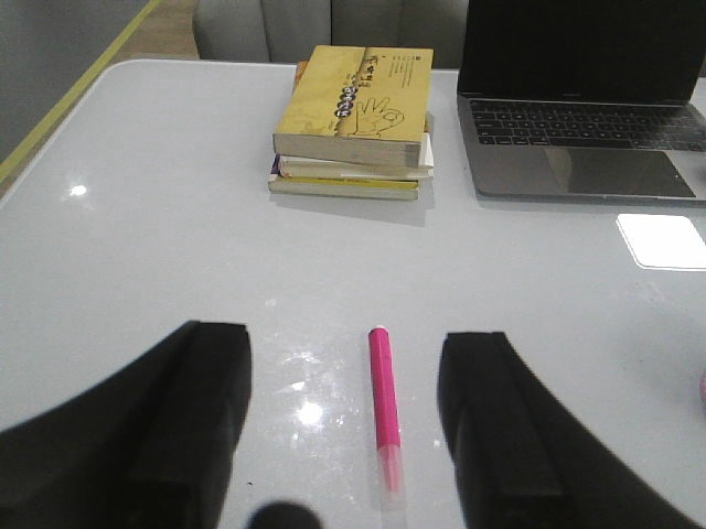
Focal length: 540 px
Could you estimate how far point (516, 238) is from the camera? Roughly 51.6 centimeters.
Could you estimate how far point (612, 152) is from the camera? Roughly 61.1 centimeters.
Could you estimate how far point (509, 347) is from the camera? Roughly 10.7 centimeters.
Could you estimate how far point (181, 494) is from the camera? Roughly 7.4 centimeters.
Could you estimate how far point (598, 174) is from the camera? Roughly 57.8 centimeters.
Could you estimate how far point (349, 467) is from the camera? Roughly 34.8 centimeters.
